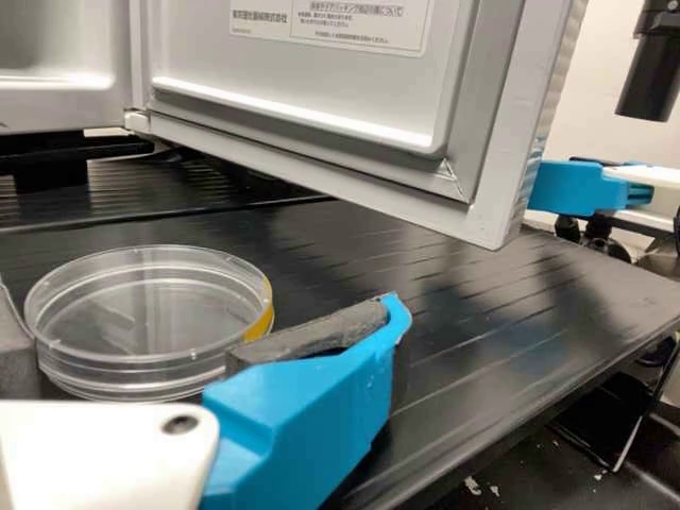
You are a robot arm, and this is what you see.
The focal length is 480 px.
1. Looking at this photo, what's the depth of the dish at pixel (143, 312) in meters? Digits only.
0.208
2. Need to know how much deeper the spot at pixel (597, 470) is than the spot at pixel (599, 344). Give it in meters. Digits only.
0.124
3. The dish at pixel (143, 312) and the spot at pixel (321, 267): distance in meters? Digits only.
0.109
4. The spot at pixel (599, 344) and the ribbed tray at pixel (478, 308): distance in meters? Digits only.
0.060
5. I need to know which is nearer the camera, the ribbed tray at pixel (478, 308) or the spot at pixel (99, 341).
spot at pixel (99, 341)
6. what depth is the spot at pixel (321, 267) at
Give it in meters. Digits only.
0.285
